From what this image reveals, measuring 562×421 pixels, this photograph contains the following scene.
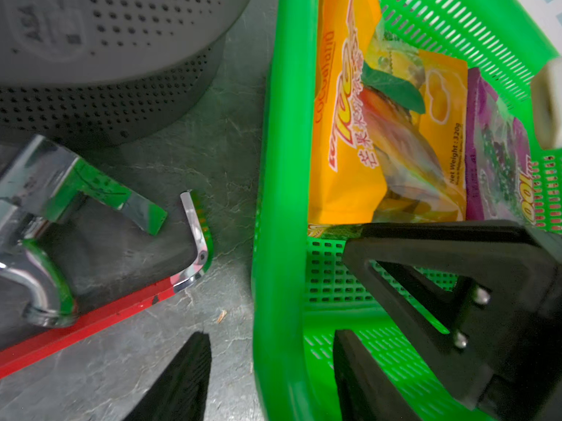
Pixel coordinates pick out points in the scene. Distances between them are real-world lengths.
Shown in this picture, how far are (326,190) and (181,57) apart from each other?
81 millimetres

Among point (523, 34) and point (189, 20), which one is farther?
point (523, 34)

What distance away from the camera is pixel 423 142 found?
174 mm

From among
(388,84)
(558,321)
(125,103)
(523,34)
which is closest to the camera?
(558,321)

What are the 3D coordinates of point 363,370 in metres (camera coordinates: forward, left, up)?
(0.074, -0.024, -0.044)

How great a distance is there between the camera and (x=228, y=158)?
0.171 metres

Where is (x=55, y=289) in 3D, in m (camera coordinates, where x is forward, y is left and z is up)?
(0.101, 0.098, -0.032)

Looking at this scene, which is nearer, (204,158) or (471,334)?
(471,334)

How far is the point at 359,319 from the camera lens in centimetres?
19.2

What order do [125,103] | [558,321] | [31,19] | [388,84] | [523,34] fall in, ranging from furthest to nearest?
[523,34]
[388,84]
[125,103]
[558,321]
[31,19]

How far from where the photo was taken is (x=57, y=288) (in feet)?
0.334

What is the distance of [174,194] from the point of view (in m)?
0.150

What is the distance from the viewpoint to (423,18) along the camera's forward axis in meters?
0.183

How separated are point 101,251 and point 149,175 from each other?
47mm

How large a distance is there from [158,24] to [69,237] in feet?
0.347

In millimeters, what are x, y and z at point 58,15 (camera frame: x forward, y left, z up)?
(75, 72, 59)

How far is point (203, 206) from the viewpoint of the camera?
15.9cm

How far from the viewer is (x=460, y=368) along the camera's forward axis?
11.4 centimetres

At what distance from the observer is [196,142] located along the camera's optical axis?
160mm

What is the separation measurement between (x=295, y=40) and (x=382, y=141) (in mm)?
82

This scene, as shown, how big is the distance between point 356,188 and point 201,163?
3.87 inches

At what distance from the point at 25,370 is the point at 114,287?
0.047 metres
